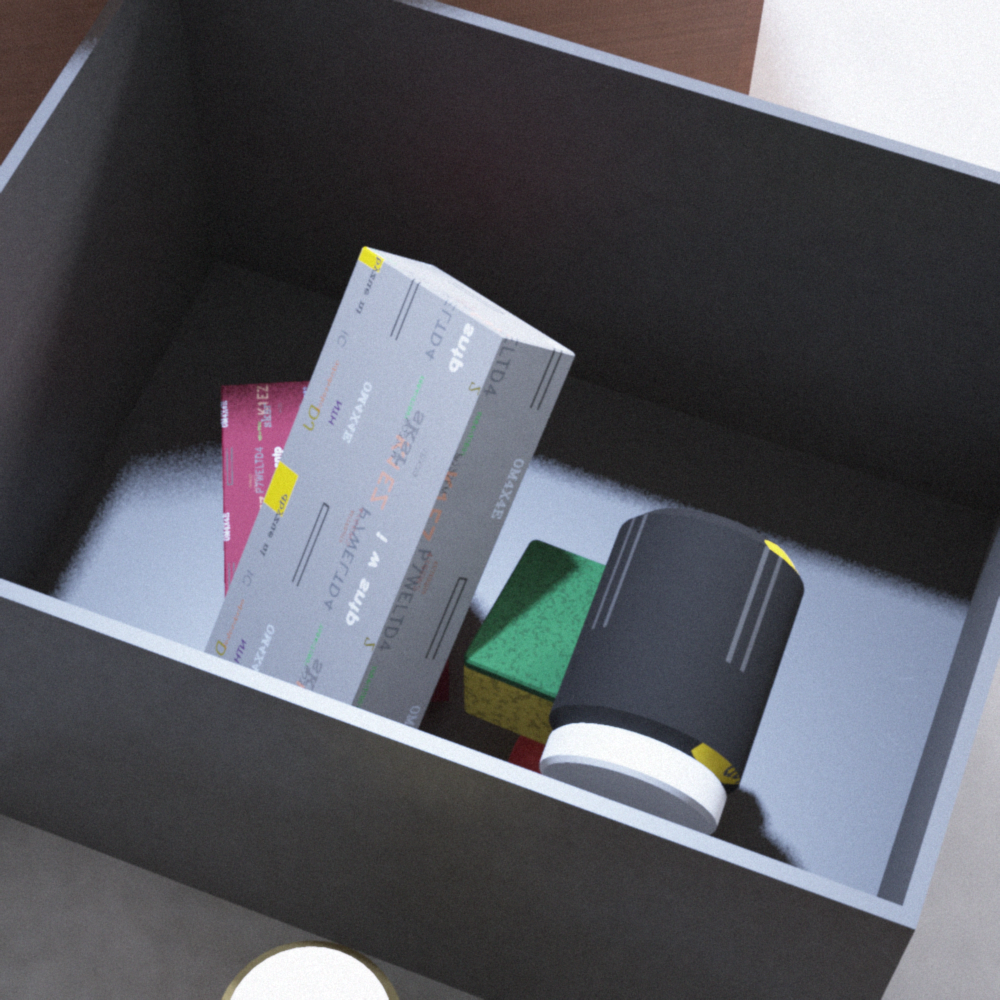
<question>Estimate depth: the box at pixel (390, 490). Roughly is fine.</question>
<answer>0.84 metres or so.</answer>
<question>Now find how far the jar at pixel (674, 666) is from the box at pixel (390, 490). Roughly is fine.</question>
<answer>~0.13 metres</answer>
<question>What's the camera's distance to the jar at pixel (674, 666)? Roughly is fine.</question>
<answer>It's roughly 0.79 metres from the lens.</answer>
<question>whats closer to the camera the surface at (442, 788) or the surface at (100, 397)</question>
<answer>the surface at (442, 788)</answer>
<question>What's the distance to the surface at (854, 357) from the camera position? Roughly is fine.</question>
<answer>Estimated at 0.97 metres.</answer>
